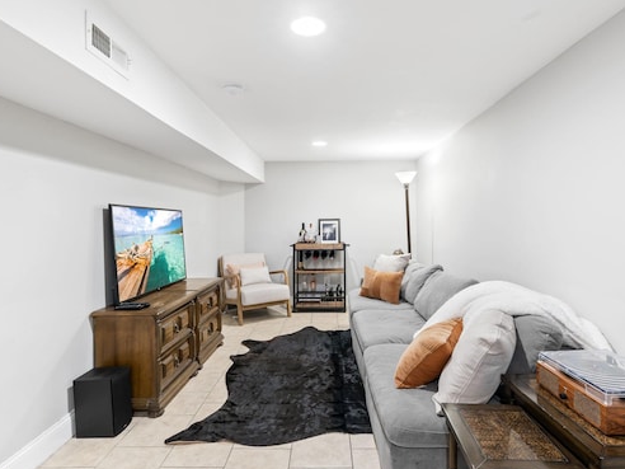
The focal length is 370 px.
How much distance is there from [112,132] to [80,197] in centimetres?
53

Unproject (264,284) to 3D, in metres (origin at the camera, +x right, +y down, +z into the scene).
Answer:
(-0.70, 0.73, 5.56)

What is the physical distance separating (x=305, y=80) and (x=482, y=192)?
1968mm

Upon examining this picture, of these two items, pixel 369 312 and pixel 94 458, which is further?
pixel 369 312

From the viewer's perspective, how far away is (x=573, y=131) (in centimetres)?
213

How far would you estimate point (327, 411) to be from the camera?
2.77 meters

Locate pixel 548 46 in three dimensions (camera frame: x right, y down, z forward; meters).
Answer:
(1.41, -1.13, 2.14)

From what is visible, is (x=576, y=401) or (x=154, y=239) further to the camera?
(x=154, y=239)

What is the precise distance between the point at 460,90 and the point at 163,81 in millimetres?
2214

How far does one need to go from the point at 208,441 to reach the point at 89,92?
2177 mm

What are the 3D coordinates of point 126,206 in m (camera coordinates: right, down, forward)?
(-1.50, -0.23, 3.07)

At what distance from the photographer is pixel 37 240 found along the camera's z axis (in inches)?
90.5

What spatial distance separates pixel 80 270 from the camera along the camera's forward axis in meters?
2.69

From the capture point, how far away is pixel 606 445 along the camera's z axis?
1.16m

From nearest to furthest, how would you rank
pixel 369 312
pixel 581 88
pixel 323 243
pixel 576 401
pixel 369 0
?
pixel 576 401, pixel 369 0, pixel 581 88, pixel 369 312, pixel 323 243

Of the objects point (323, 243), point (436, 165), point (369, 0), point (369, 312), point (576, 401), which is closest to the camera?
point (576, 401)

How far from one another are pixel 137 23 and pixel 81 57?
1.53 feet

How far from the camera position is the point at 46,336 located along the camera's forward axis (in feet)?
7.70

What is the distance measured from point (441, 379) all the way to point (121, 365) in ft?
7.36

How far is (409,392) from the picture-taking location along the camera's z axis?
2.00m

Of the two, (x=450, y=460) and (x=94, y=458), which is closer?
(x=450, y=460)

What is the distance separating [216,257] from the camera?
5862 mm

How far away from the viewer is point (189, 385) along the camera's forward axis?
3.30 metres
